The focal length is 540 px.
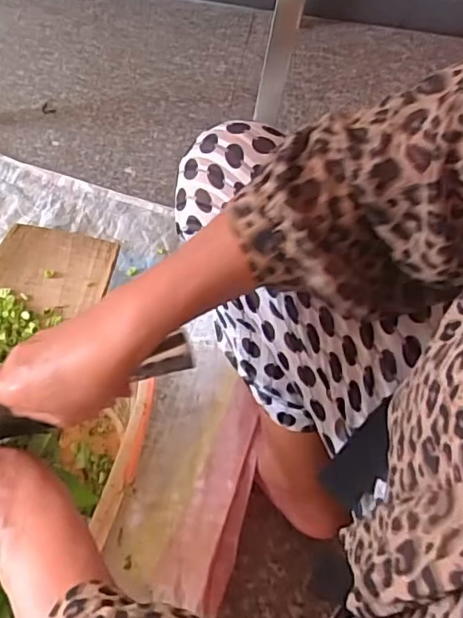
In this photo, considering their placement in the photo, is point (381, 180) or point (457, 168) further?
point (381, 180)

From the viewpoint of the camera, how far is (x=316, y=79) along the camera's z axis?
4.191 ft

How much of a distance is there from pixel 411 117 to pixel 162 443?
555 mm

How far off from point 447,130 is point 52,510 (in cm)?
33.3

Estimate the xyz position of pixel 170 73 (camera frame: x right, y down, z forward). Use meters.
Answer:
(-0.149, -0.569, 1.210)

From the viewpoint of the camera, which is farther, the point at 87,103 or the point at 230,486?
the point at 87,103

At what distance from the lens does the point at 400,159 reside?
33.8cm

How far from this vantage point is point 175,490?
712 mm

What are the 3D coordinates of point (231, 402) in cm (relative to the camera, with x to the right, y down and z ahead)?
(-0.7, 11.4, 74.3)

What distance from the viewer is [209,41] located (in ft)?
4.330

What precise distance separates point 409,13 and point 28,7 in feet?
3.400

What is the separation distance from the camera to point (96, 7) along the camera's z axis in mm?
1335

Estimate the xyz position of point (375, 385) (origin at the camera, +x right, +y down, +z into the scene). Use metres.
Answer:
(0.107, 0.053, 0.456)

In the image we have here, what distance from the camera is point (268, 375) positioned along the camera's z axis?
566mm

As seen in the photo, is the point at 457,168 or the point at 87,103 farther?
the point at 87,103

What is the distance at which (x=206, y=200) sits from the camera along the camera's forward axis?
0.461 m

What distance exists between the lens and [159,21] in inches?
52.78

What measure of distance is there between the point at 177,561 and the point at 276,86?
2.732 feet

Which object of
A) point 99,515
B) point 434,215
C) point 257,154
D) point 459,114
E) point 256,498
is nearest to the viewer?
point 459,114

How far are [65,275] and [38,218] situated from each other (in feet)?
1.338

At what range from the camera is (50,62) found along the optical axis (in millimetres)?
1180

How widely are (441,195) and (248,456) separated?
45.4 centimetres

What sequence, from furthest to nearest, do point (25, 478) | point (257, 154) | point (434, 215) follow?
point (257, 154), point (25, 478), point (434, 215)
